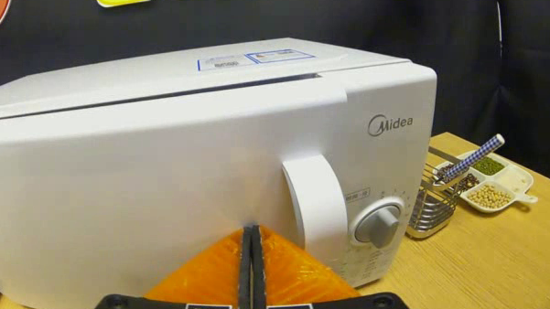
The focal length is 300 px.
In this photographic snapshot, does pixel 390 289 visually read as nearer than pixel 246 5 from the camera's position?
Yes

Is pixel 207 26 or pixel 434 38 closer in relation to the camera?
pixel 207 26

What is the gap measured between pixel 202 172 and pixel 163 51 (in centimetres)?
40.9

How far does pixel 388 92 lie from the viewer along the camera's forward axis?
13.8cm

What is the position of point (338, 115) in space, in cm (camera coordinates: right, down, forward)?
(3.0, -2.0, 13.4)

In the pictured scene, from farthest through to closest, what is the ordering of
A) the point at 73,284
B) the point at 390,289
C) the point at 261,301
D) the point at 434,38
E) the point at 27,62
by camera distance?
1. the point at 434,38
2. the point at 27,62
3. the point at 390,289
4. the point at 73,284
5. the point at 261,301

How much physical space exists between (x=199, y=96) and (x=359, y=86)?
0.07 metres

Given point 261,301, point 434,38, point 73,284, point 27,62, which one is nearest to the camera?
point 261,301

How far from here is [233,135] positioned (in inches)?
4.84

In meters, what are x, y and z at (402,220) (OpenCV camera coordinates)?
(0.096, 0.061, 0.205)

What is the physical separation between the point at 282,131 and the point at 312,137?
0.052 feet

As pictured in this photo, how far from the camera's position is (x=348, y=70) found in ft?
0.48

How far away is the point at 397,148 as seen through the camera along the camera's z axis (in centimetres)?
16.0

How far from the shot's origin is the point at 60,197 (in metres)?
0.11

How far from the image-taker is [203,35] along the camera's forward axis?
458mm

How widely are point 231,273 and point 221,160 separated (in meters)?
0.06

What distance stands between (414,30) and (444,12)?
11.0 centimetres

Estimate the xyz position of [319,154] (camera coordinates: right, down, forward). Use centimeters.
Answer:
(2.2, 0.0, 14.2)

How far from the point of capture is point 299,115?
128 mm

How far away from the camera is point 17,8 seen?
0.30 meters

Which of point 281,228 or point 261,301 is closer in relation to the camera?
point 261,301

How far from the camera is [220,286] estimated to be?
98 millimetres

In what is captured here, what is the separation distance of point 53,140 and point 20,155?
24mm
